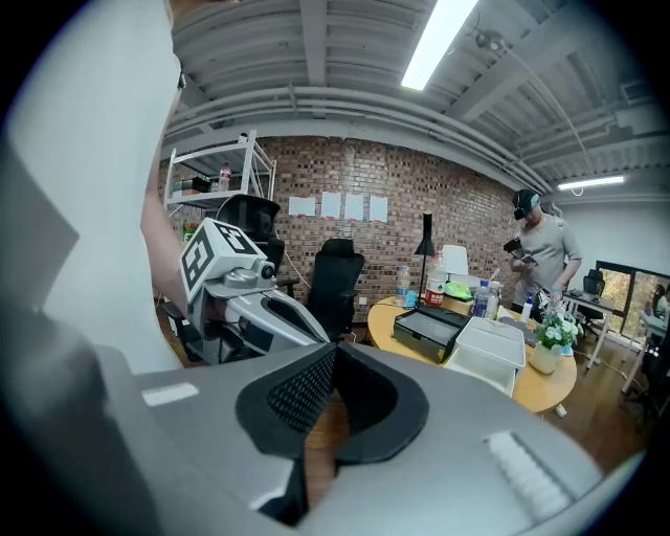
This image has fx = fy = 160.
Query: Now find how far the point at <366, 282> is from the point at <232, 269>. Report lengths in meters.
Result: 1.794 m.
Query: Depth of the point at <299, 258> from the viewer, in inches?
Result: 69.4 in.
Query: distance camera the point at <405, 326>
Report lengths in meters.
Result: 0.486 m.
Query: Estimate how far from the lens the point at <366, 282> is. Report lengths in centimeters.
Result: 186.8 cm.
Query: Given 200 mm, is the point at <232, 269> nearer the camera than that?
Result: Yes.
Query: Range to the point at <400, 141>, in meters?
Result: 1.566 m.
